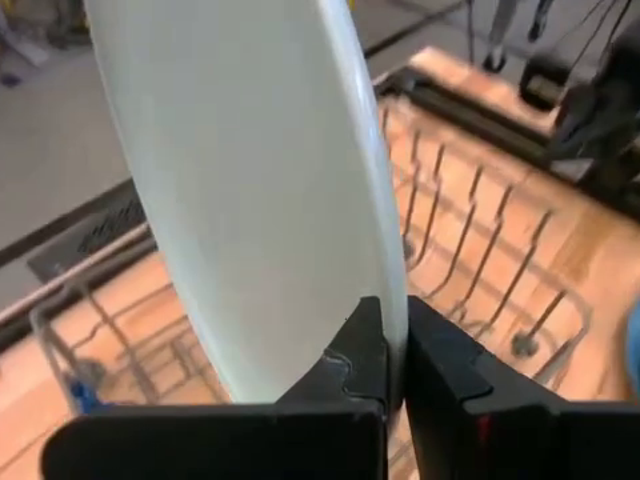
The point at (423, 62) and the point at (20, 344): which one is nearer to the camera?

The point at (20, 344).

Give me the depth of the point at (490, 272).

About 51.1 cm.

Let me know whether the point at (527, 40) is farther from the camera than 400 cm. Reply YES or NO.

NO.

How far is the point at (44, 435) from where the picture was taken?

About 38.5 cm.

